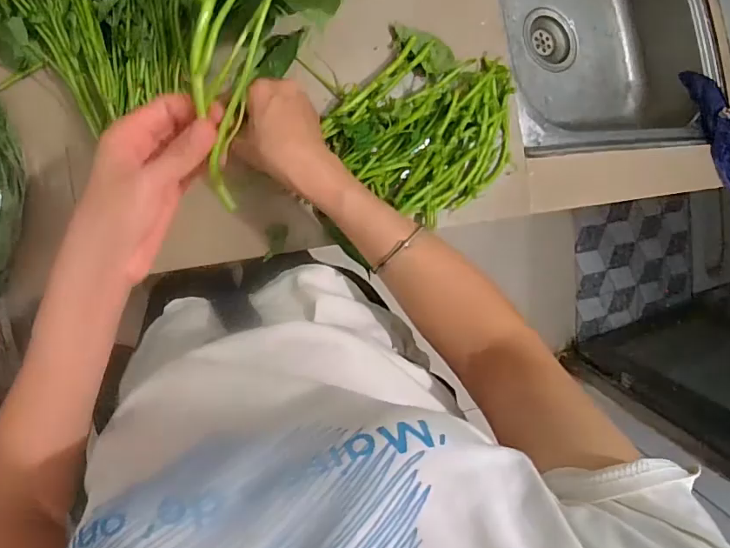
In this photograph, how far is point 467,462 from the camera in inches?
8.90

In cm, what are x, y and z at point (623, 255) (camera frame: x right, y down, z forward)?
(89.6, -6.0, 168.5)

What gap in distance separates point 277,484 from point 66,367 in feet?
0.54

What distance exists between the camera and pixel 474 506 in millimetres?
206

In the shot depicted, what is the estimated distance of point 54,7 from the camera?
40.3 centimetres

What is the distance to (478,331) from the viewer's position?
0.40 meters

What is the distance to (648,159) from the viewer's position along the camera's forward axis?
913mm

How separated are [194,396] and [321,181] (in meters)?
0.20

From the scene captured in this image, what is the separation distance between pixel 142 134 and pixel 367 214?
0.635 feet

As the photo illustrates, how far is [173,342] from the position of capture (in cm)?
40.7

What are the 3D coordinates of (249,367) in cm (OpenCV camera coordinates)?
(-7.2, 6.0, 33.1)

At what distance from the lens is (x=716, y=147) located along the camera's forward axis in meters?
0.67

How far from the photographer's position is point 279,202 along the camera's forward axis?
531 millimetres

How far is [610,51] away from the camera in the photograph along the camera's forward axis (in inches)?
32.33

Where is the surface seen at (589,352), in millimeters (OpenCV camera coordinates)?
(703, 235, 1535)
